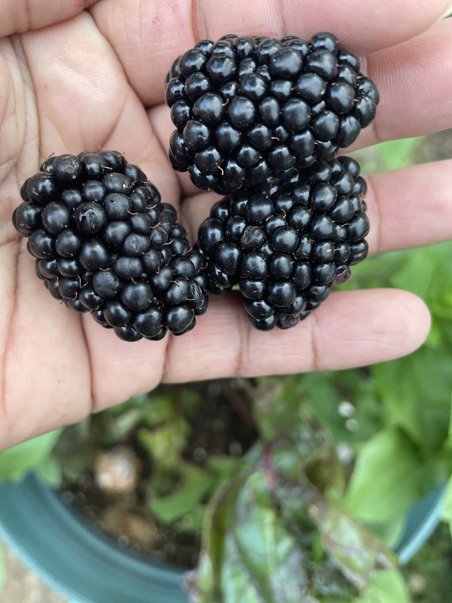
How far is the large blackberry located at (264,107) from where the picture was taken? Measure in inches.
Maybe 5.7 inches.
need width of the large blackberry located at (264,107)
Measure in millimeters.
The large blackberry located at (264,107): about 29 millimeters.
